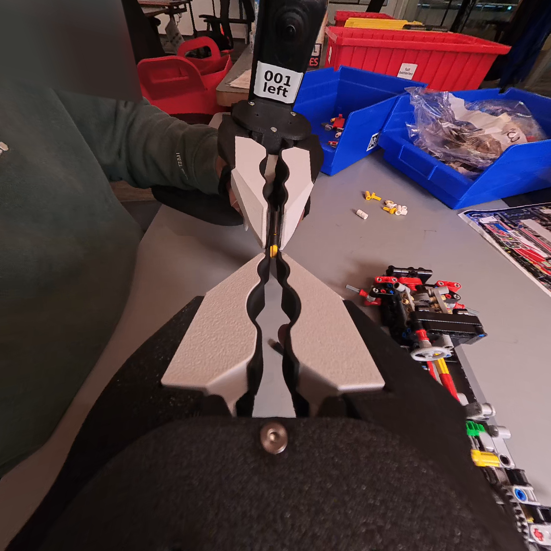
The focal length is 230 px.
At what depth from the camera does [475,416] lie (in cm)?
15.1

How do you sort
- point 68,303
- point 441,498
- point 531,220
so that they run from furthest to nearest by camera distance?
point 531,220 → point 68,303 → point 441,498

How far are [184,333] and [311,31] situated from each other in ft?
0.725

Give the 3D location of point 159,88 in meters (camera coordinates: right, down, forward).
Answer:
(-0.351, -0.565, 0.698)

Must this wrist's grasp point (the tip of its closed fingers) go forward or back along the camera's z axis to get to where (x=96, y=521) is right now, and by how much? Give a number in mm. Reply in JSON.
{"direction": "back", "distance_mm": 114}

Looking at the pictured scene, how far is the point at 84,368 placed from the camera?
0.639 ft

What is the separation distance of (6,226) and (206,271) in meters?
0.158

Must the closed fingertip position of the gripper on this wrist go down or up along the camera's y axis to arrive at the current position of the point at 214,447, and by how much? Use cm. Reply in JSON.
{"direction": "down", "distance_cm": 5.0}

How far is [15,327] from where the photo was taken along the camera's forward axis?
0.155 metres

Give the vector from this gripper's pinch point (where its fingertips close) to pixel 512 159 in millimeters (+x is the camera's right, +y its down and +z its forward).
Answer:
(310, -137, 150)

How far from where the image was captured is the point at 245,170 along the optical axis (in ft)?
0.556

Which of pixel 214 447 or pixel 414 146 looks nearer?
pixel 214 447

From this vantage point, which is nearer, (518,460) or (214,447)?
(214,447)

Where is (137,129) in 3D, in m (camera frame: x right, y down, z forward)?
(-0.183, -0.193, 0.306)

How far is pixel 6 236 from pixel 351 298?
29.3 cm

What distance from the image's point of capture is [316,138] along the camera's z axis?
216 millimetres

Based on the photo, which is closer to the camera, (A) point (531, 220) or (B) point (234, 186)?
(B) point (234, 186)

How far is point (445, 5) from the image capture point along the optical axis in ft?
13.378

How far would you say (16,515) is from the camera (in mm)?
145

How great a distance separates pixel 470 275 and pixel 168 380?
34.8cm

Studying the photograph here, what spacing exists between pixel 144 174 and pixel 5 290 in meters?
0.234

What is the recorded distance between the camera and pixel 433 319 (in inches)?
7.28

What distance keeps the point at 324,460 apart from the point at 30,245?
0.790 feet

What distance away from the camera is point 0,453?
0.145m

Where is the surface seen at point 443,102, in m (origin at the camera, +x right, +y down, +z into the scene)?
(0.306, -0.314, 0.420)

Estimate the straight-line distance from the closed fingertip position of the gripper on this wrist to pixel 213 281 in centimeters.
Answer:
13.5

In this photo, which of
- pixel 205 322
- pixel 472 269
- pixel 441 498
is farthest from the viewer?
pixel 472 269
